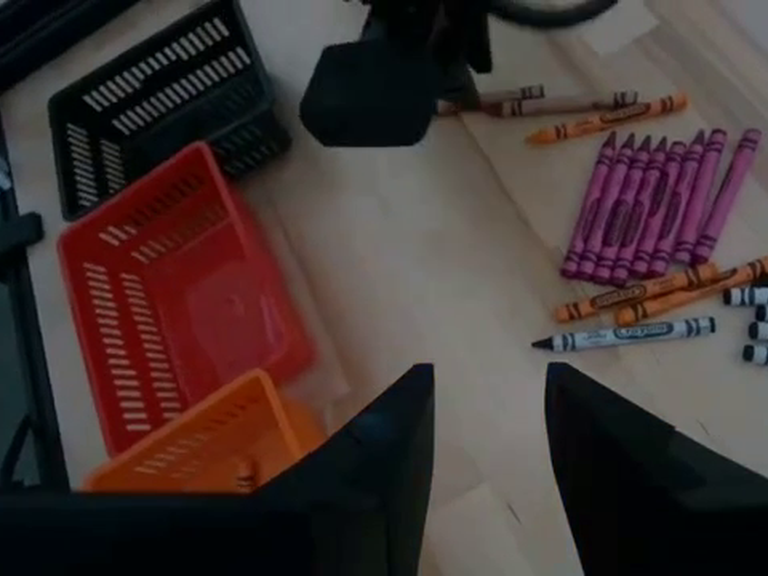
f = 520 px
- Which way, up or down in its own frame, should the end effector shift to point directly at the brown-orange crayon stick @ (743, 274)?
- You'd move down.
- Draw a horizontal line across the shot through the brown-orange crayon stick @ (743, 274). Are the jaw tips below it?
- Yes.
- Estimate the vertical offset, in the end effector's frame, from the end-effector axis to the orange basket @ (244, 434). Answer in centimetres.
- Move 12.0 cm down.
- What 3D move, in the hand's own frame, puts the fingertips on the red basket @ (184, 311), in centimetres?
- It's 18.1 cm to the left, 7.8 cm down and 22.1 cm forward in the gripper's frame.
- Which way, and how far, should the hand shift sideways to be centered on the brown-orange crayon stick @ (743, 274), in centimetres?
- Just about 14.0 cm to the right.
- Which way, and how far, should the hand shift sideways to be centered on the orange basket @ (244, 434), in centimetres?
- Just about 12.0 cm to the left.
